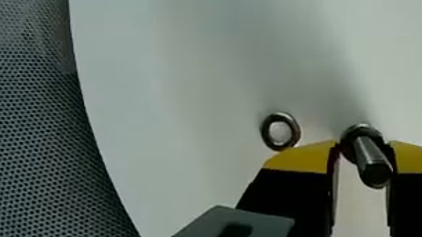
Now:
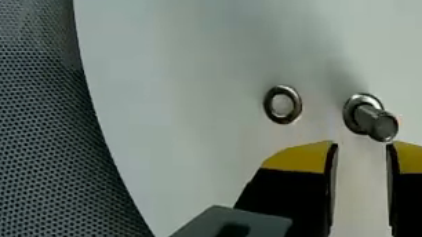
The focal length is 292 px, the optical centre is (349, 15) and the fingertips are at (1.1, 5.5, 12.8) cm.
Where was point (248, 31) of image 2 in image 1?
[246, 50]
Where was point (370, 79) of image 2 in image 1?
[372, 86]
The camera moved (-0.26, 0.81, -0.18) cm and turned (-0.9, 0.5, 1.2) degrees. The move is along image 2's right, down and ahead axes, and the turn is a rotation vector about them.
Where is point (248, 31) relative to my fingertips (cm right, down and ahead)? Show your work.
Same point in image 1: (246, 50)
Lens distortion: too large to triangulate
Depth: about 14.5 cm
Right of the camera: about -5.2 cm
Down from the camera: about 0.8 cm
Offset = (right, down, depth) - fingertips = (-5.2, 0.8, 14.5) - (1.1, 5.5, 12.8) = (-6.3, -4.7, 1.7) cm
If I closed now, would that point be between the fingertips? no
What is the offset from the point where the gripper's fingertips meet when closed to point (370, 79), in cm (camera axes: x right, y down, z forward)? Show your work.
Same point in image 1: (372, 86)
Lens distortion: too large to triangulate
Depth: about 14.3 cm
Right of the camera = (x - centre x) * depth / focal length = (370 - 349) * 14.3 / 292 = 1.0 cm
Down from the camera = (y - centre y) * depth / focal length = (79 - 15) * 14.3 / 292 = 3.1 cm
Offset = (right, down, depth) - fingertips = (1.0, 3.1, 14.3) - (1.1, 5.5, 12.8) = (-0.1, -2.4, 1.5) cm
If I closed now, would that point be between the fingertips? no
